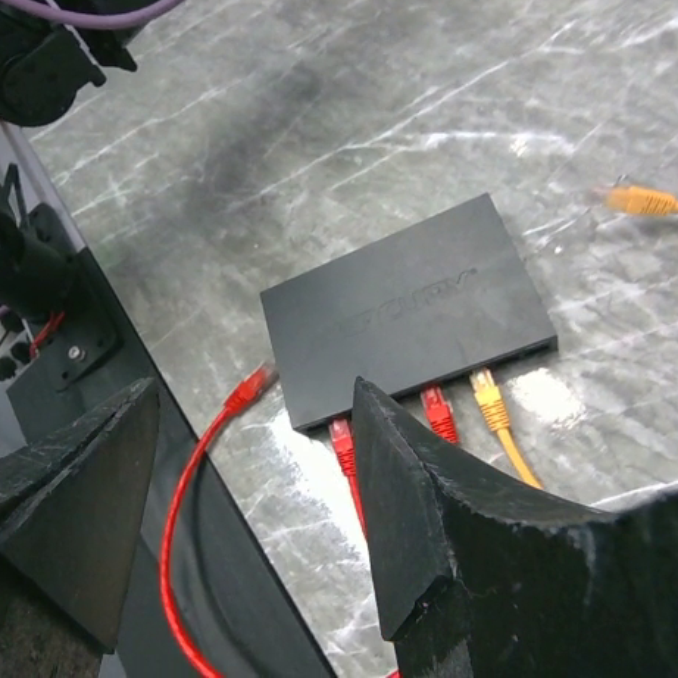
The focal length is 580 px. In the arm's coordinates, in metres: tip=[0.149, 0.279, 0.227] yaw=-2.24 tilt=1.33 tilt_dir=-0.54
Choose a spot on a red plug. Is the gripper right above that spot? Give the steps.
Red plug: pixel (440, 414)
Spot straight below the gripper: (434, 496)
Error right in the picture ≈ 0.011 m
Error up in the picture ≈ 0.043 m
Picture right, in the arm's axes = (cos(yaw), sin(yaw)) = (cos(-2.24), sin(-2.24)) = (-0.620, -0.784)
Picture up, in the arm's axes = (-sin(yaw), cos(yaw)) = (0.784, -0.620)
Move = error right · picture right + error up · picture up = 0.011 · (-0.620, -0.784) + 0.043 · (0.784, -0.620) = (0.027, -0.035) m
New position = tip + move = (0.149, 0.279) + (0.027, -0.035) = (0.176, 0.244) m
Length of the move = √(0.027² + (-0.035)²) = 0.044 m
Lined up (within 0.02 m)? 0.044 ≥ 0.02, so no
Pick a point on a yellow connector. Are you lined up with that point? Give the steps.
Yellow connector: pixel (489, 397)
Spot straight below the gripper: (434, 496)
Error right in the picture ≈ 0.038 m
Error up in the picture ≈ 0.048 m
Picture right, in the arm's axes = (cos(yaw), sin(yaw)) = (cos(-2.24), sin(-2.24)) = (-0.620, -0.784)
Picture up, in the arm's axes = (-sin(yaw), cos(yaw)) = (0.784, -0.620)
Move = error right · picture right + error up · picture up = 0.038 · (-0.620, -0.784) + 0.048 · (0.784, -0.620) = (0.014, -0.060) m
New position = tip + move = (0.149, 0.279) + (0.014, -0.060) = (0.163, 0.219) m
Length of the move = √(0.014² + (-0.060)²) = 0.062 m
Lined up (within 0.02 m)? 0.062 ≥ 0.02, so no
